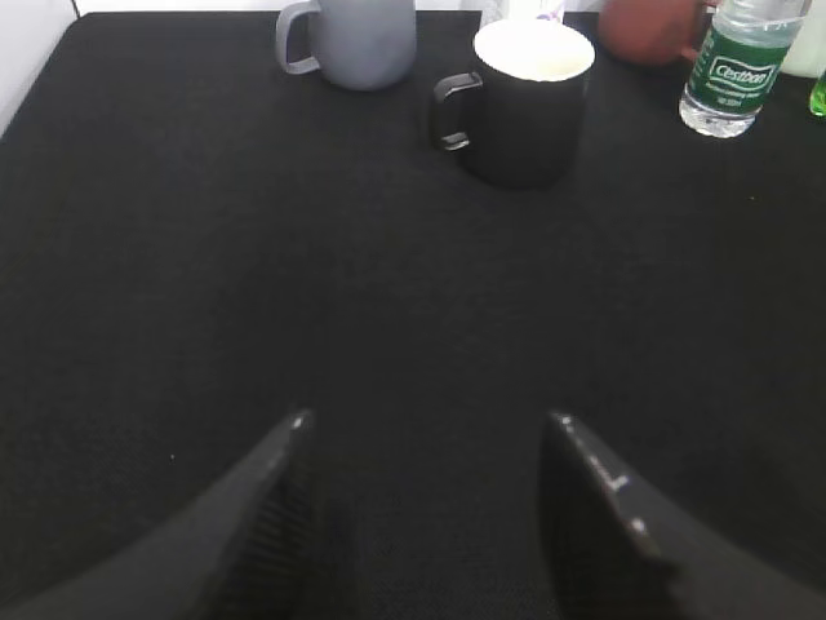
Of the two candidates, the grey mug and the black cup, the one nearest the TCP is the black cup.
According to the wrist camera, the side handle seen at (460, 83) sits relative to the claw's center line at 51 mm up.
The fingertips would draw even with the side handle seen at (460, 83) after a forward move of 361 mm.
The TCP must translate sideways to align with the side handle seen at (460, 83), by 27 mm to the right.
